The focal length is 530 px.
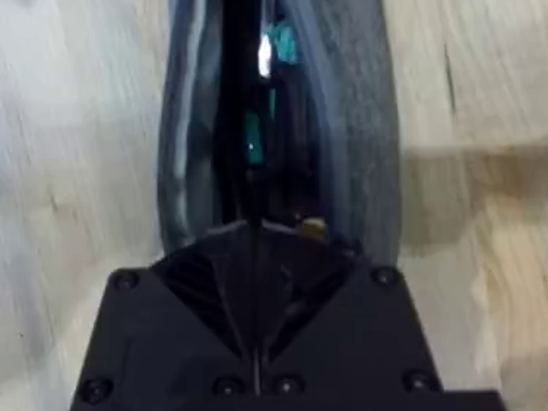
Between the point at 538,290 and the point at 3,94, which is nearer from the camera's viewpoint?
the point at 538,290

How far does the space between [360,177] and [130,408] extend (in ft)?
0.41

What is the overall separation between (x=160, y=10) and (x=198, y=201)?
0.10m

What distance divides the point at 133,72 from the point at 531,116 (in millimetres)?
188

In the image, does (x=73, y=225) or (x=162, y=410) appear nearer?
(x=162, y=410)

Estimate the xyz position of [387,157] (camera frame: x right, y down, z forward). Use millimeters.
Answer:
(44, -19, 210)

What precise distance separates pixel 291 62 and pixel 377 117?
41mm

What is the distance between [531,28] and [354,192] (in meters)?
0.11

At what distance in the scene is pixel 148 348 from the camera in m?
0.14

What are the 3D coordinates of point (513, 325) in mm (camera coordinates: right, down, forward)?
(111, 56, 253)

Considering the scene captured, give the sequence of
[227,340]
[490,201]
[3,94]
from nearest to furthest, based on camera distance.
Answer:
1. [227,340]
2. [490,201]
3. [3,94]

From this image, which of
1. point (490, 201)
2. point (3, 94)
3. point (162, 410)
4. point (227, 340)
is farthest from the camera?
point (3, 94)

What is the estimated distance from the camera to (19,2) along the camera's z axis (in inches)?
10.78

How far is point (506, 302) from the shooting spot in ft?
0.83

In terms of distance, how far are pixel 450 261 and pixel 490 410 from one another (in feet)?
0.50

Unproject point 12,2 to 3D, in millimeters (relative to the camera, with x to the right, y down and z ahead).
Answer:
(-138, -107, 274)

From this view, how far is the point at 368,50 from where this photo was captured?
0.21 meters

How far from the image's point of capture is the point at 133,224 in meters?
0.28

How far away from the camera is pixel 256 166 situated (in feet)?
0.77

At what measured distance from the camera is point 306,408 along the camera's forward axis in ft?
0.37

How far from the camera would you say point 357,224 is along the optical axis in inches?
8.27

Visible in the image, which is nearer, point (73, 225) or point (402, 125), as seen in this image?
point (402, 125)

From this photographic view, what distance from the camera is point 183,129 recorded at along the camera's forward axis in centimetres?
20.3
